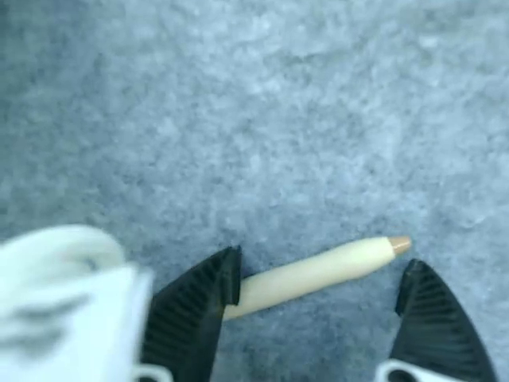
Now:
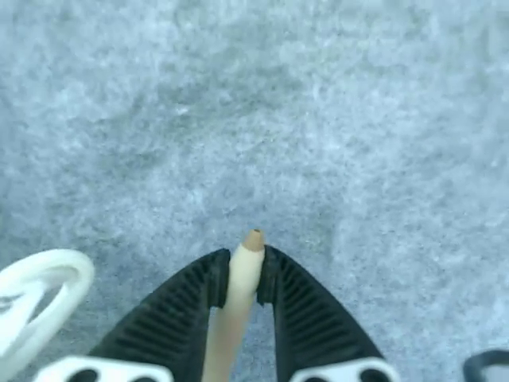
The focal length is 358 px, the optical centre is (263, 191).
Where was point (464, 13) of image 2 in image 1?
out of view
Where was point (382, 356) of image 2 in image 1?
on the gripper
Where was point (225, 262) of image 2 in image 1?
on the gripper
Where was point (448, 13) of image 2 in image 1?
out of view
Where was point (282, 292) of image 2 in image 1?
on the gripper
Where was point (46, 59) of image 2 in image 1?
out of view
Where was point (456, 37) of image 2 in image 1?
out of view
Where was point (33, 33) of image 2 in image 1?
out of view
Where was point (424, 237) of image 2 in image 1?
out of view
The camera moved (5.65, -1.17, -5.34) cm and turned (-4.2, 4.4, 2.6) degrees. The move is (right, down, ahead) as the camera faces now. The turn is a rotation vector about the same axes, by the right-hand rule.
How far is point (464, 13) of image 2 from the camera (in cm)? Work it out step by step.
Same point in image 1: out of view, so can't triangulate
Depth by eye ≈ 13.1 cm
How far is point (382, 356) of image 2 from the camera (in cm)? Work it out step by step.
Same point in image 1: it moves with the camera, so can't triangulate
Depth by eye ≈ 8.1 cm
